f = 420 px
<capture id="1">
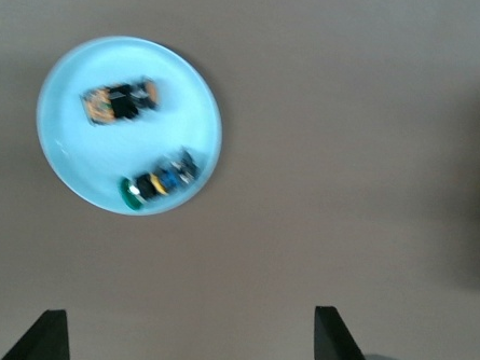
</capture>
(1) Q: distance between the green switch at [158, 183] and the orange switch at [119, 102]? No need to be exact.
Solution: 89 mm
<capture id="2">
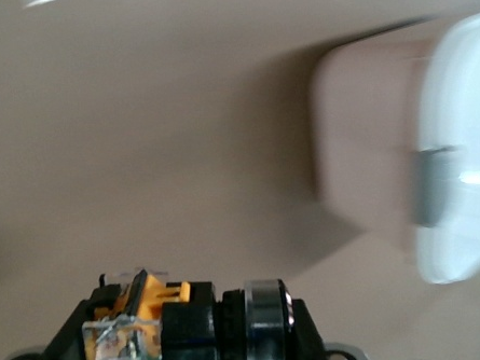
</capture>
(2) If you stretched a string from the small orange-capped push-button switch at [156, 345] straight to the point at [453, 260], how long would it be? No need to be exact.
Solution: 329 mm
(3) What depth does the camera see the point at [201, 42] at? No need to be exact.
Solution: 343 mm
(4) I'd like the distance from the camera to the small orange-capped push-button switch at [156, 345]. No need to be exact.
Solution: 131 mm
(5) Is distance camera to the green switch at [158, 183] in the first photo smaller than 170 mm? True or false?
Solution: false
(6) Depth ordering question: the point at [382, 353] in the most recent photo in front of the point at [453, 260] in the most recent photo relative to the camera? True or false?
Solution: false
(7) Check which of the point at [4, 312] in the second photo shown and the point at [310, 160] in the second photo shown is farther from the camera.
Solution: the point at [310, 160] in the second photo shown
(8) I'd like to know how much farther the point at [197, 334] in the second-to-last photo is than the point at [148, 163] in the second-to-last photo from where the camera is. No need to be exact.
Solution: 81 mm
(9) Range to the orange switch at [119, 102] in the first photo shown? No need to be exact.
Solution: 394 mm
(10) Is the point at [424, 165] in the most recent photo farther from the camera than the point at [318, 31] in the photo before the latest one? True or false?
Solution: false
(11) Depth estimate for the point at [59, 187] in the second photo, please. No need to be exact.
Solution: 301 mm
